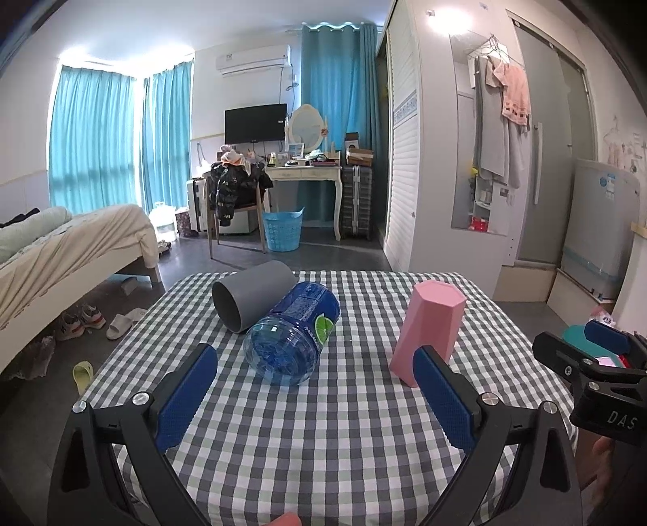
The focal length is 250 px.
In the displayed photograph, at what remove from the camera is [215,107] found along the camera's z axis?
231.5 cm

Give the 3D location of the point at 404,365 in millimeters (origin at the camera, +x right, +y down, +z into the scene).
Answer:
(90, 89, 226)

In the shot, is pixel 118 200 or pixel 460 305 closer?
pixel 460 305

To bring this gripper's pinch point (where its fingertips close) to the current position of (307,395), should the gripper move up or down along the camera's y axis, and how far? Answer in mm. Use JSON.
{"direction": "down", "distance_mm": 78}

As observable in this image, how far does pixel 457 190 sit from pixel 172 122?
3.424 metres

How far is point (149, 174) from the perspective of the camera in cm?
275.7

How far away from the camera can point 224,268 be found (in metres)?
1.780

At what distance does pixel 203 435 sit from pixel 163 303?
25.8cm

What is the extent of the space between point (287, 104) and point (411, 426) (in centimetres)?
290.5

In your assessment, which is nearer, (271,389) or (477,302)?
(271,389)

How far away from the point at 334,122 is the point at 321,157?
1.825 feet

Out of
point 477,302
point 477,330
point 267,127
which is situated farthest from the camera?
point 267,127

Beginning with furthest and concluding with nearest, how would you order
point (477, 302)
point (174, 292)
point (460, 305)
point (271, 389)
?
point (174, 292) > point (477, 302) > point (271, 389) > point (460, 305)

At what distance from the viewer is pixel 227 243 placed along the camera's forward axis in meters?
2.328

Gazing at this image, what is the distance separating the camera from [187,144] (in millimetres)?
2619

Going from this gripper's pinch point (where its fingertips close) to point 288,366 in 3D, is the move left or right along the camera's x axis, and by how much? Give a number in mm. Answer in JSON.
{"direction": "left", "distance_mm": 23}

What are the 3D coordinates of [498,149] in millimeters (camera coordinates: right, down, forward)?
(908, -624, 850)

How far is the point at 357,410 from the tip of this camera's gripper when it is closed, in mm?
117

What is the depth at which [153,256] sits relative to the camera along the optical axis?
140.5 centimetres

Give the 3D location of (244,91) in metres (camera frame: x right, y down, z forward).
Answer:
(-0.808, -2.133, 2.201)

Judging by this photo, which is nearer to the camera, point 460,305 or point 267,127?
point 460,305

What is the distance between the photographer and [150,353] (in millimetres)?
252

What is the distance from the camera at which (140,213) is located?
127.5cm

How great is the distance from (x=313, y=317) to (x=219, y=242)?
2.312 metres

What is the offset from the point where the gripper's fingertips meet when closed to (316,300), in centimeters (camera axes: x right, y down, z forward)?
(0.2, -1.0, 12.6)

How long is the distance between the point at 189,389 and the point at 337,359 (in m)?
0.204

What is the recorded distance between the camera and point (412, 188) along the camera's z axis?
46.17 inches
